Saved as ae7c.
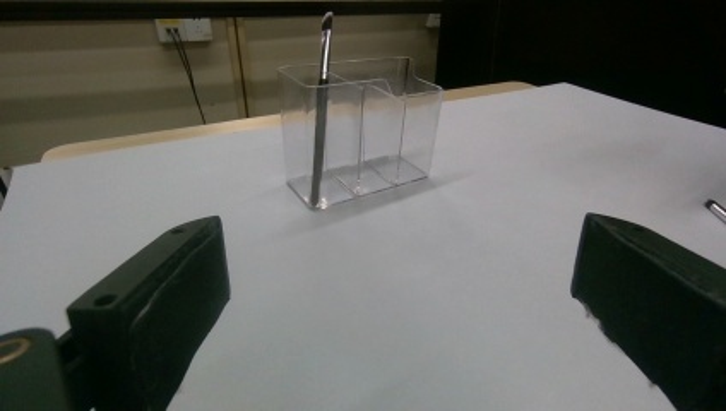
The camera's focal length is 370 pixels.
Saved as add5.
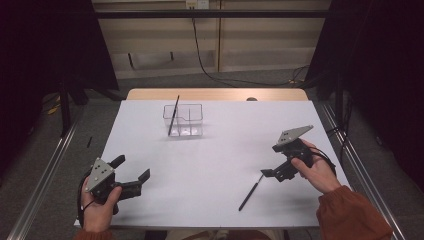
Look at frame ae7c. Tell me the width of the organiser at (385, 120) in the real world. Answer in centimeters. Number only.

13.1

